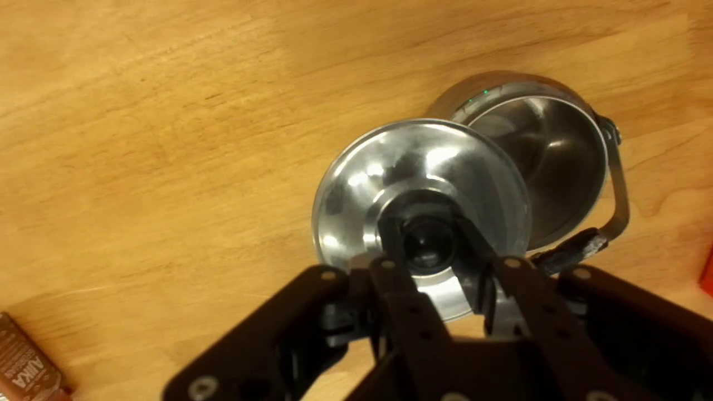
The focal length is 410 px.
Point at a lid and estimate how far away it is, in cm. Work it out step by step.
Position in the image: (424, 153)
Opposite edges: (315, 199), (523, 182)
Apparent span = √((523 − 315)² + (199 − 182)²) = 209 px
Real span ≈ 9.1 cm
Distance from the camera = focal length × real span ÷ apparent span = 410 × 9.1 ÷ 209 = 17.9 cm
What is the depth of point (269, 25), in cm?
27.2
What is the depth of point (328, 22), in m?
0.272
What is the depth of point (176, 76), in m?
0.283
